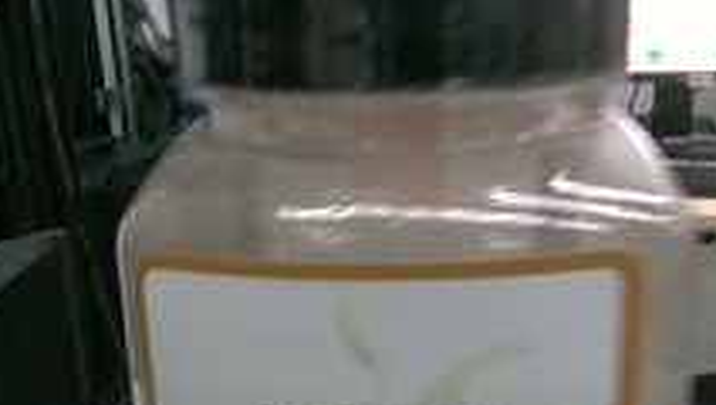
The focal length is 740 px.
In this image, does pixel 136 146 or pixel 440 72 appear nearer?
pixel 440 72

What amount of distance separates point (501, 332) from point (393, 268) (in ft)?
0.044

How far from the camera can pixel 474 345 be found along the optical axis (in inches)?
3.04

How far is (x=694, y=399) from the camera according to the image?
3.191 ft

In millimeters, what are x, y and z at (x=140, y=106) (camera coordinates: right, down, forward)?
(-719, -318, 2442)

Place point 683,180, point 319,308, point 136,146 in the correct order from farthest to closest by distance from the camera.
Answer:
point 136,146 > point 683,180 > point 319,308

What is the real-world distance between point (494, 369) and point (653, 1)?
1.482 m

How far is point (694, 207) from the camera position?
1146 mm

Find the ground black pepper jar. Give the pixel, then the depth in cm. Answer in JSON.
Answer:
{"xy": [403, 281], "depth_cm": 7.6}

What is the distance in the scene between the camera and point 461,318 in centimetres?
7.7

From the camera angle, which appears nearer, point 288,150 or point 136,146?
point 288,150

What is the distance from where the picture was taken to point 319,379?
0.259ft

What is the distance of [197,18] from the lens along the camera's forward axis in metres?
0.088

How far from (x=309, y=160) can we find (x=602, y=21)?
0.039 meters

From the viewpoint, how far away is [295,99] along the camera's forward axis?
83 mm

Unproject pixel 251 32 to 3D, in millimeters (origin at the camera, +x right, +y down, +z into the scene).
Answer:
(-12, -19, 83)

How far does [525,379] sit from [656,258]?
2.0 cm

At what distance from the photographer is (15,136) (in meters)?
1.165
